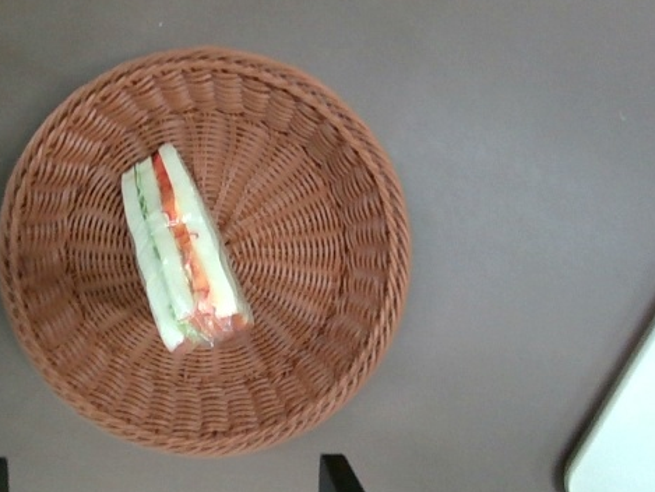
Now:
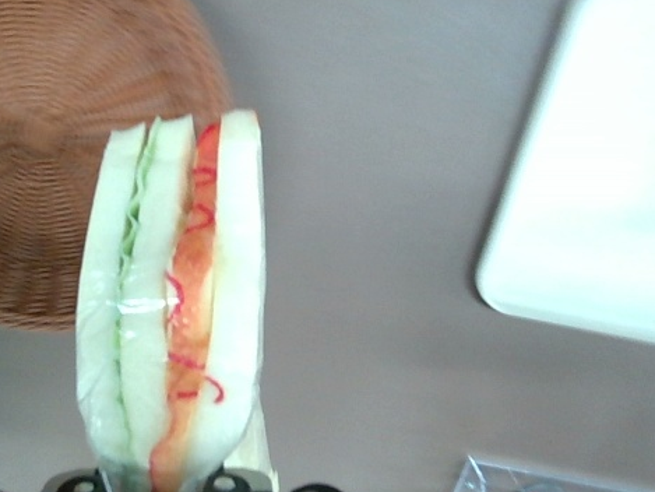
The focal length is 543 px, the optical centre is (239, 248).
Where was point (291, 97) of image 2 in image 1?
[442, 274]
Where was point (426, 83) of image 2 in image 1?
[561, 290]
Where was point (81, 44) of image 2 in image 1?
[274, 183]
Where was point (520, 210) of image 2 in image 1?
[617, 421]
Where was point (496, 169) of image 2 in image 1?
[603, 379]
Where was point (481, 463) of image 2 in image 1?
out of view
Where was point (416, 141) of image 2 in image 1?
[541, 339]
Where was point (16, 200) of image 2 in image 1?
hidden
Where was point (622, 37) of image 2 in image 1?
out of view
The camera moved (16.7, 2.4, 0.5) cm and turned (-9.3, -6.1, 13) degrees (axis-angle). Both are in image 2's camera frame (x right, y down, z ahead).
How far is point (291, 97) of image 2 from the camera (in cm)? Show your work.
Same point in image 1: (442, 274)
Lens distortion: small
With the camera's turn undone = (442, 274) rotated by (9.3, 6.1, -13) degrees = (504, 129)
Parallax in x = 504 - 291 = 213 px
Pixels from centre = 504 - 239 = 265 px
Depth = (focal length * move right - pixels from centre * move ahead) / parallax = (543 * 16.7 - 265 * 0.5) / 213 = (9068.1 - 132.5) / 213 = 8935.6 / 213 = 42.0 cm
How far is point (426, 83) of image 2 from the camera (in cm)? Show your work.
Same point in image 1: (561, 290)
Lens distortion: small
With the camera's turn undone = (561, 290) rotated by (9.3, 6.1, -13) degrees = (640, 115)
Parallax in x = 640 - 426 = 214 px
Pixels from centre = 640 - 239 = 401 px
Depth = (focal length * move right - pixels from centre * move ahead) / parallax = (543 * 16.7 - 401 * 0.5) / 214 = (9068.1 - 200.5) / 214 = 8867.6 / 214 = 41.4 cm
